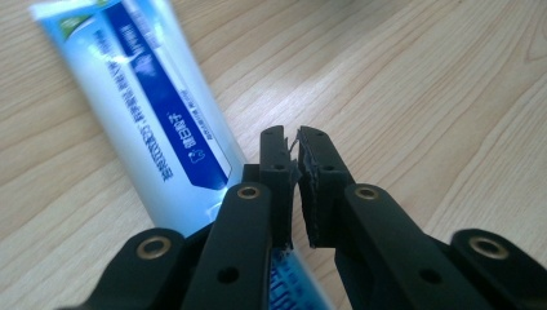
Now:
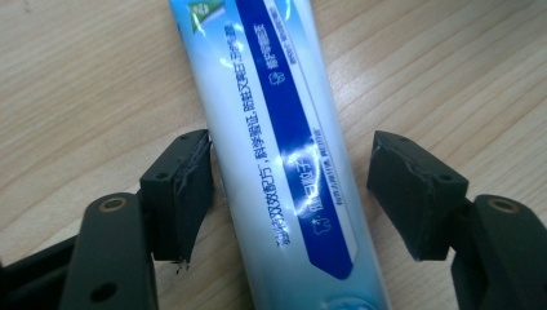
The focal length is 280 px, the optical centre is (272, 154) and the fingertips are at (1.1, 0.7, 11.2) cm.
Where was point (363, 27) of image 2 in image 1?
[235, 29]
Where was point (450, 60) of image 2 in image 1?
[306, 50]
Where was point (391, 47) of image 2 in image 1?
[259, 42]
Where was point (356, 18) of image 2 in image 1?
[229, 23]
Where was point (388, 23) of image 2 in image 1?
[255, 26]
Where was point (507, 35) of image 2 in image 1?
[346, 31]
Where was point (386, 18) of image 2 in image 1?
[253, 22]
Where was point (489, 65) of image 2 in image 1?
[335, 52]
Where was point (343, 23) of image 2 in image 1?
[218, 27]
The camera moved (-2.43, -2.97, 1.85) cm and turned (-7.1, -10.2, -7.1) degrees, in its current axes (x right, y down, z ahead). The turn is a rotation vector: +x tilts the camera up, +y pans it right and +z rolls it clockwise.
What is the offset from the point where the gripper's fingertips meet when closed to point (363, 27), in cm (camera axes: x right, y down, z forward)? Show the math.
In image 1: (235, 29)
Lens distortion: small
With the camera's turn undone = (235, 29) rotated by (7.1, 10.2, 7.1) degrees = (303, -16)
Shift in x = 303 − 363 = -60 px
Pixels from centre = 303 − 272 = 31 px
Depth = (focal length × move right − pixels from centre × move ahead) ÷ shift = (280 × (-2.43) − 31 × 1.85) ÷ (-60) = (-680.4 − 57.35) ÷ (-60) = -737.75 ÷ (-60) = 12.3 cm
Right of the camera = (x − centre x) × depth ÷ focal length = (363 − 272) × 12.3 ÷ 280 = 4.0 cm
Down from the camera = (y − centre y) × depth ÷ focal length = (27 − 154) × 12.3 ÷ 280 = -5.6 cm
Offset = (right, down, depth) − fingertips = (4.0, -5.6, 12.3) − (1.1, 0.7, 11.2) = (2.9, -6.3, 1.1) cm
Between the fingers? no
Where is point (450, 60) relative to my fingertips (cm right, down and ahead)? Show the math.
In image 1: (306, 50)
Lens distortion: small
With the camera's turn undone = (306, 50) rotated by (7.1, 10.2, 7.1) degrees = (378, 12)
Shift in x = 378 − 450 = -72 px
Pixels from centre = 378 − 272 = 106 px
Depth = (focal length × move right − pixels from centre × move ahead) ÷ shift = (280 × (-2.43) − 106 × 1.85) ÷ (-72) = (-680.4 − 196.1) ÷ (-72) = -876.5 ÷ (-72) = 12.2 cm
Right of the camera ≈ 7.9 cm
Down from the camera ≈ -4.2 cm
Offset = (right, down, depth) − fingertips = (7.9, -4.2, 12.2) − (1.1, 0.7, 11.2) = (6.8, -4.9, 1.0) cm
Between the fingers? no
